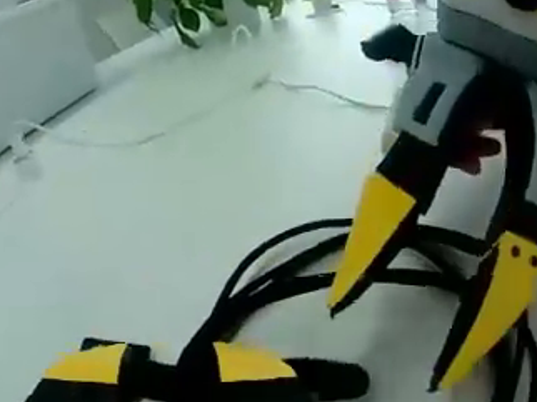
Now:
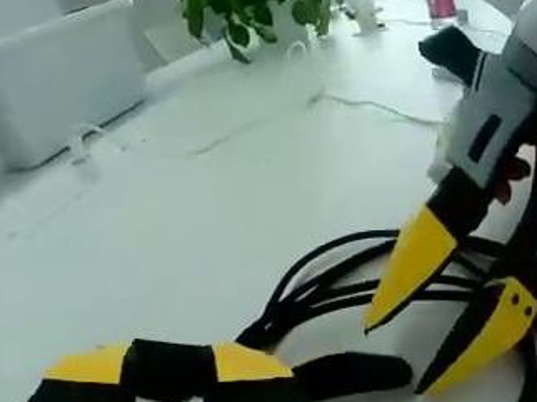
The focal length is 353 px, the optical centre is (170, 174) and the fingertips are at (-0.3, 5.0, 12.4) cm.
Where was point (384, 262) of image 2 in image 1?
[338, 255]
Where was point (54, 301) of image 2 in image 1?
out of view
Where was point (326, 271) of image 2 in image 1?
[279, 264]
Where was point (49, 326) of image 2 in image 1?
out of view
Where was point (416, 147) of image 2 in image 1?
[361, 132]
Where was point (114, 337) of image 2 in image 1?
[67, 336]
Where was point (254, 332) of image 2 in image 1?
[206, 332]
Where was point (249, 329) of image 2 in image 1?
[202, 329]
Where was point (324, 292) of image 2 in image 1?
[278, 288]
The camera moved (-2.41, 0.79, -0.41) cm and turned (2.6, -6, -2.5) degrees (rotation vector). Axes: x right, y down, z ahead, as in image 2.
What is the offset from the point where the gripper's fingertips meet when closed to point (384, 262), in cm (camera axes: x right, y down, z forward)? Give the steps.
Match in image 1: (338, 255)
Lens distortion: too large to triangulate
Depth by eye: about 16.9 cm
Right of the camera: about 12.2 cm
Down from the camera: about 5.0 cm
From the fingertips = (right, down, depth) - fingertips = (12.2, 5.0, 16.9) - (-0.3, 5.0, 12.4) = (12.5, 0.0, 4.5) cm
Would the fingertips close on that exact spot? no
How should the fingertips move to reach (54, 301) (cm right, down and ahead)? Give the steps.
Match in image 1: out of view, so can't triangulate
Depth by eye: about 25.3 cm
Right of the camera: about -9.1 cm
Down from the camera: about 9.9 cm
From the fingertips = (right, down, depth) - fingertips = (-9.1, 9.9, 25.3) - (-0.3, 5.0, 12.4) = (-8.8, 4.9, 12.9) cm
Would the fingertips close on that exact spot? no
